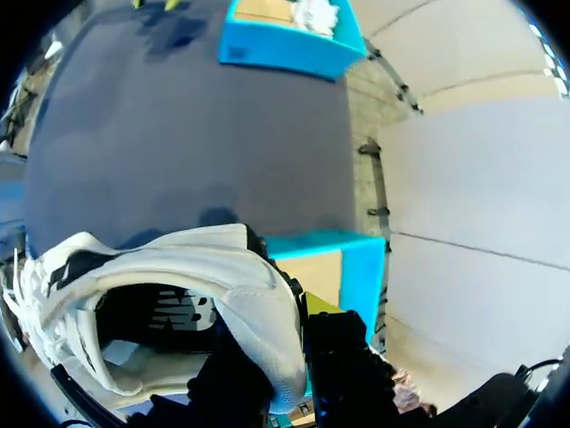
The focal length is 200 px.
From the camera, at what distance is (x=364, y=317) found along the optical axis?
381mm

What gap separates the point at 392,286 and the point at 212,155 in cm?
170.8

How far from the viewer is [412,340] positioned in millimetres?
1206

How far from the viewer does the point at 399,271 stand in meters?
1.359

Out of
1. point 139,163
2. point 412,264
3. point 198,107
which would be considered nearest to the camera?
point 139,163

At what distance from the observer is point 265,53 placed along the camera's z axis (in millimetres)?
322

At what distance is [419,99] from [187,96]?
7.441ft

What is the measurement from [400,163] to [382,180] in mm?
317

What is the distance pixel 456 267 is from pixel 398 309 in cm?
73.1

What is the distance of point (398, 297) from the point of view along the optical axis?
137.8 centimetres

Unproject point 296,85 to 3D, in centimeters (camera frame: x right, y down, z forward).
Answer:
(2.5, -30.8, 40.2)

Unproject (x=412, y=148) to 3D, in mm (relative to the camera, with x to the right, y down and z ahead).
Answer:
(851, -446, 1068)

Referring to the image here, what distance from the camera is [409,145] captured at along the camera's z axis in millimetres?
1091

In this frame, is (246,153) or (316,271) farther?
(316,271)

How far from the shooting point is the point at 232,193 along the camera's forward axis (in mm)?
376

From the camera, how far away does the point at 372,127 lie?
1.452 m

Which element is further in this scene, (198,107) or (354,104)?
(354,104)
